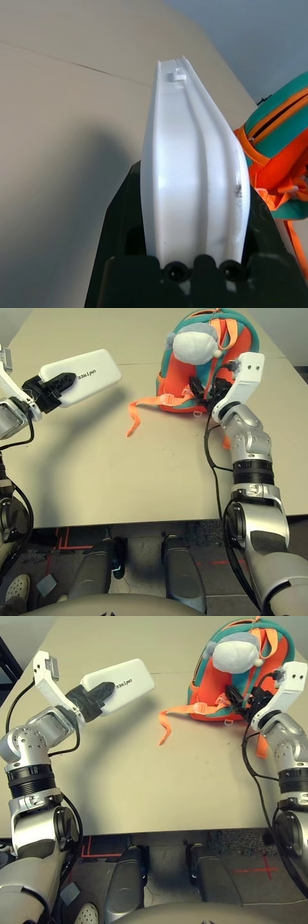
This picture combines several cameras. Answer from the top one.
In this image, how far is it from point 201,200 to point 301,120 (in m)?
0.266

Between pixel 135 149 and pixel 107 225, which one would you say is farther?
pixel 135 149

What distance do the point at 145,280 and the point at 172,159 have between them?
0.036m

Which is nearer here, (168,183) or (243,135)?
(168,183)

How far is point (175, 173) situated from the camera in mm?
79

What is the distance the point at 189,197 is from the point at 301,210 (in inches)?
14.18

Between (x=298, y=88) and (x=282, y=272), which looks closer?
(x=282, y=272)

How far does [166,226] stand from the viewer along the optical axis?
73 millimetres

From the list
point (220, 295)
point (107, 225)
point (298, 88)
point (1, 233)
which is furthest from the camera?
point (298, 88)

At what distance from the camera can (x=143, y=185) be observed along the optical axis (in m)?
0.083

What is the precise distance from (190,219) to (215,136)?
29 millimetres

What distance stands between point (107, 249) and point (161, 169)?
0.093 feet

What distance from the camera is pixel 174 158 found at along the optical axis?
8.1 centimetres

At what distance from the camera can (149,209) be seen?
77 millimetres

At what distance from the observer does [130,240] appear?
3.05 inches

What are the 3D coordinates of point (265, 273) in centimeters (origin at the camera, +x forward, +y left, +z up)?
(6.0, -2.7, -2.9)

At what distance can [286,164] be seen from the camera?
31.5 centimetres

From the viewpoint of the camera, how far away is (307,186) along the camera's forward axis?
33.7cm

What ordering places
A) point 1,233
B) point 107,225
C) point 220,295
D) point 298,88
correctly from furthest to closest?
1. point 298,88
2. point 1,233
3. point 107,225
4. point 220,295

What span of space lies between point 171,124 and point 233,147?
0.023 metres

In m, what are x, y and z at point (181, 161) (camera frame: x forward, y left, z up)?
(0.080, -0.009, -0.002)

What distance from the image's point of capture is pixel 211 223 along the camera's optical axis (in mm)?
73

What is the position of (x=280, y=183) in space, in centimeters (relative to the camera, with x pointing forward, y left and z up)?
(33.6, -17.2, -4.1)
